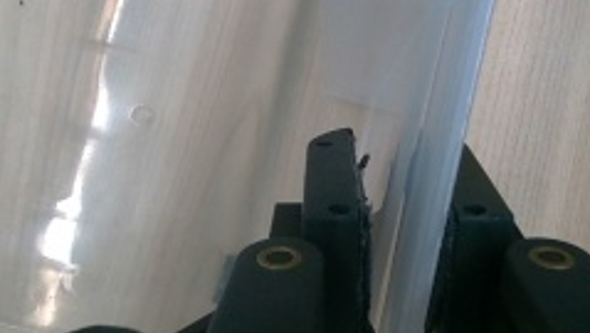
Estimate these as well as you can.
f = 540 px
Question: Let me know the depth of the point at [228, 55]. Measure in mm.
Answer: 169

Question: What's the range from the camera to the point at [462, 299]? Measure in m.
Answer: 0.08

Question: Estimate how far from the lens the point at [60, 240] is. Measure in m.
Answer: 0.17

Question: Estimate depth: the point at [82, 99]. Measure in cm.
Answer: 17

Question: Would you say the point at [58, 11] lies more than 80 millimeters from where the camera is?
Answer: yep

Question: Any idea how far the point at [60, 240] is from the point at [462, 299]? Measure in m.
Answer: 0.13

